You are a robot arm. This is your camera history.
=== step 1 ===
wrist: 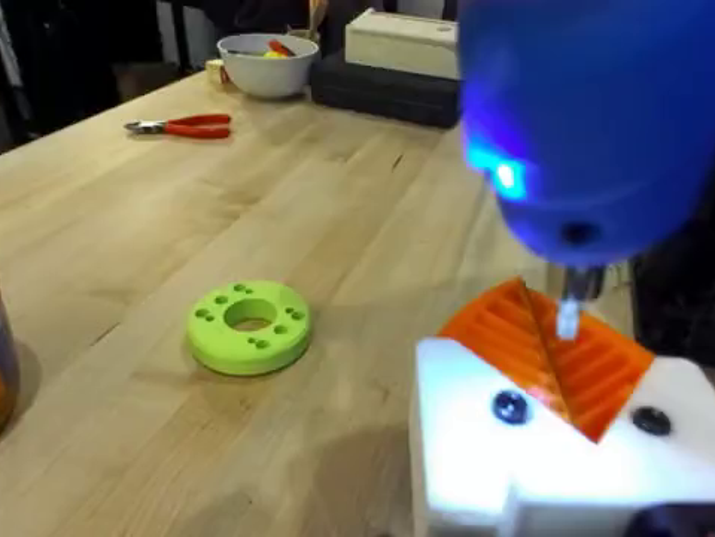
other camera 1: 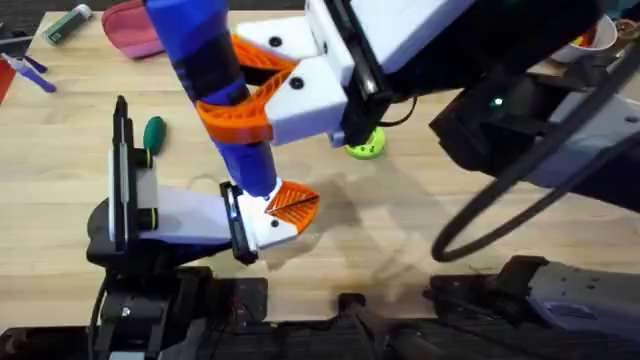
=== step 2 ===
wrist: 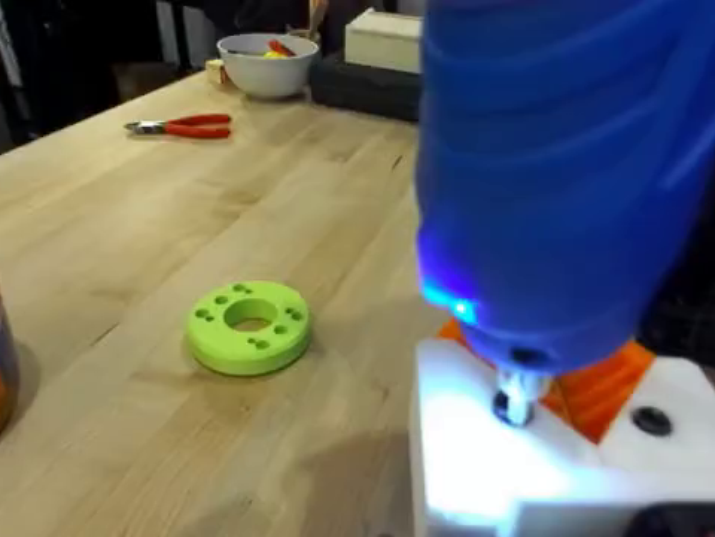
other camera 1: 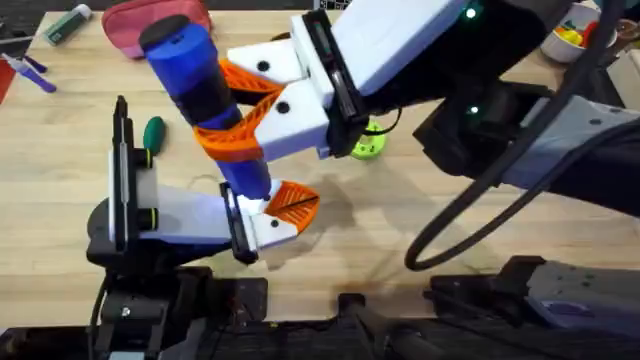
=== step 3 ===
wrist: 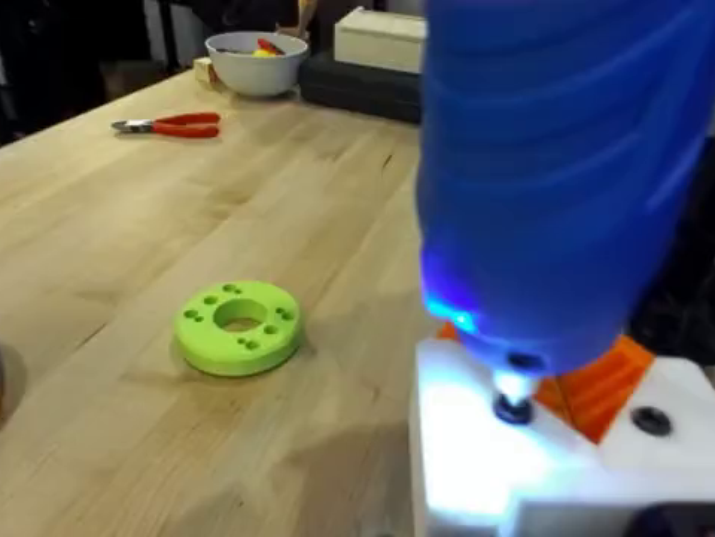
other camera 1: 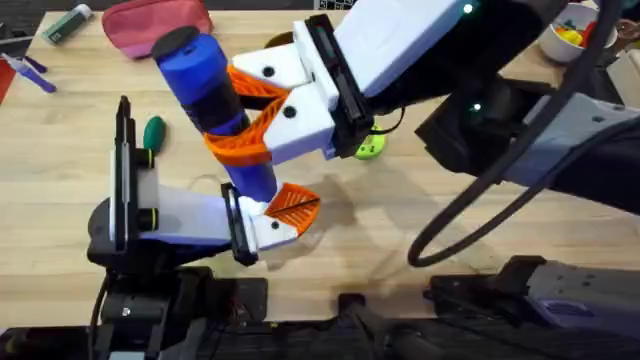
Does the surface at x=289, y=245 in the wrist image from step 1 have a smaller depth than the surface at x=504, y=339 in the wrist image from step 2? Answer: no
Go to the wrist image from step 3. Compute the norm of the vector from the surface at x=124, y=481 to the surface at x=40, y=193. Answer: ~38.4 centimeters
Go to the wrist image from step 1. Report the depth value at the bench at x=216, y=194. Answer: ~59.7 centimeters
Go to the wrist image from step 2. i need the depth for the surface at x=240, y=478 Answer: ~31.6 centimeters
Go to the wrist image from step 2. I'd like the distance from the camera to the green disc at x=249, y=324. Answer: ~41.8 centimeters
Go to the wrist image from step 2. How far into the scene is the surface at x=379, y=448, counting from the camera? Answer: ~33.4 centimeters
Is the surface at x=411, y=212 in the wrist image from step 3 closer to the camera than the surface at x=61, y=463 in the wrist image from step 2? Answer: no
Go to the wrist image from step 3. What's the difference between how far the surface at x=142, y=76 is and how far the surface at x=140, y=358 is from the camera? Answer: ~201.7 centimeters
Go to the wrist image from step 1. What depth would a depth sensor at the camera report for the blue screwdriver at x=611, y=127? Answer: ~7.0 centimeters
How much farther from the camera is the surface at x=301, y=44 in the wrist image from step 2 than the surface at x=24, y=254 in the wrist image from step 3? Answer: 39.2 centimeters
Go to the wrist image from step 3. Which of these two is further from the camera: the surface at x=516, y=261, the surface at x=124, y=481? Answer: the surface at x=124, y=481
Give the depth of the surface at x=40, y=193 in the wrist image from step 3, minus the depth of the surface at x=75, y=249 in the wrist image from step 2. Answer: 7.8 centimeters
